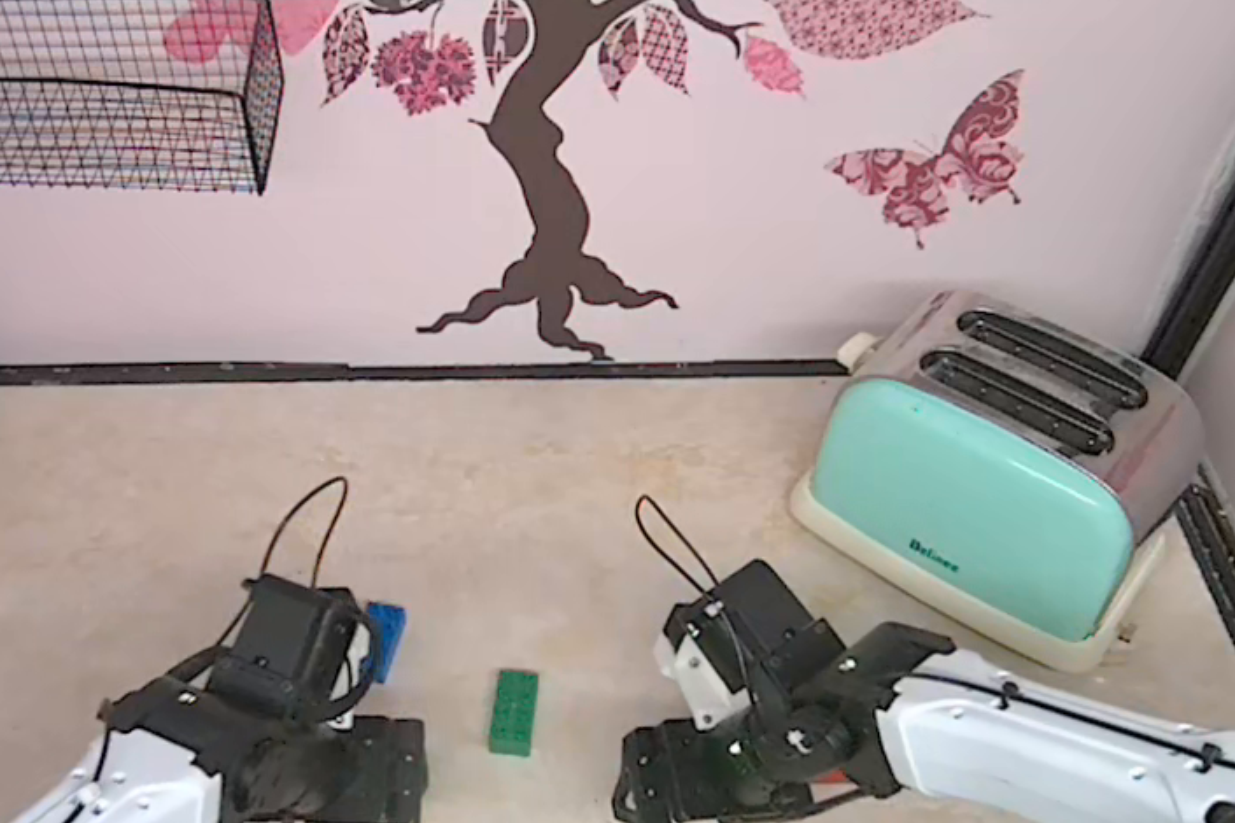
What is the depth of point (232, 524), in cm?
112.1
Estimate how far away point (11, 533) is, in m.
1.116
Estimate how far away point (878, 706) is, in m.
0.634
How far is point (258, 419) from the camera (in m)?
1.216
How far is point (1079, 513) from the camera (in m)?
0.904
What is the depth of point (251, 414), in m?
1.211
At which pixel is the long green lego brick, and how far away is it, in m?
(515, 701), 0.991 m
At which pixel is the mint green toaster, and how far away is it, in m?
(1023, 477), 0.925 m
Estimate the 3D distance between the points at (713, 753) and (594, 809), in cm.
18.5
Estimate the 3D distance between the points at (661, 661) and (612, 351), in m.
0.467
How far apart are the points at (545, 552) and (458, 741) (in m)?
0.196
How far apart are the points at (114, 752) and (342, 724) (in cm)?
22.1
